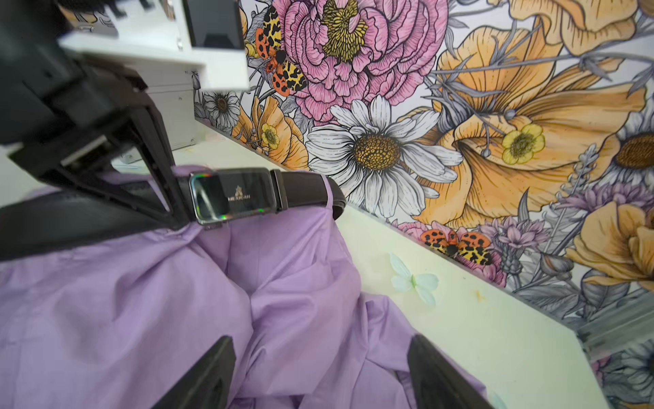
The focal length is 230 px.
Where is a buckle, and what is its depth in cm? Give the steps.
Location: (230, 193)
Endpoints: (192, 199), (278, 190)
Size in pixels = sqrt((278 - 192)^2 + (199 - 190)^2) = 86 px
Actual size: about 7.3 cm
Depth = focal length * actual size / size in pixels = 230 * 7.3 / 86 = 19.5 cm
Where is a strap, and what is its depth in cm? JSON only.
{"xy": [60, 220], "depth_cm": 14.2}
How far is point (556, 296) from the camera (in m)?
0.49
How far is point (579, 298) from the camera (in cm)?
47.4
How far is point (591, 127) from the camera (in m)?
0.35
